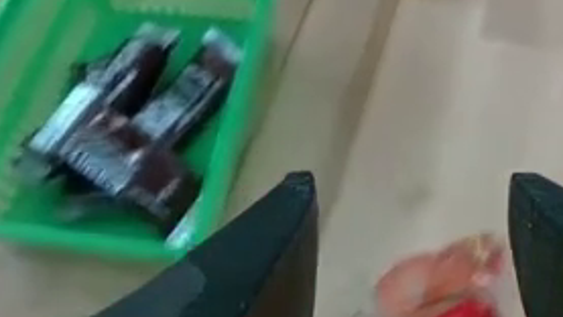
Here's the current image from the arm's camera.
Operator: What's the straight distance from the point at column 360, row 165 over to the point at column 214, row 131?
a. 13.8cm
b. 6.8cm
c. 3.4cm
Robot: b
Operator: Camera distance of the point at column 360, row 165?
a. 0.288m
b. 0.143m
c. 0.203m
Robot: a
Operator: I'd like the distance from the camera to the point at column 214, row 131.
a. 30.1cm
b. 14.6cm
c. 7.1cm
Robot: a
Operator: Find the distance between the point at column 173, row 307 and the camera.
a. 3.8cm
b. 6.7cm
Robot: b
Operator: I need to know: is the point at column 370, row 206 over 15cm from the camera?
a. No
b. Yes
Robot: b
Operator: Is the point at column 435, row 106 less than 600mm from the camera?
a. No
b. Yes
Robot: b
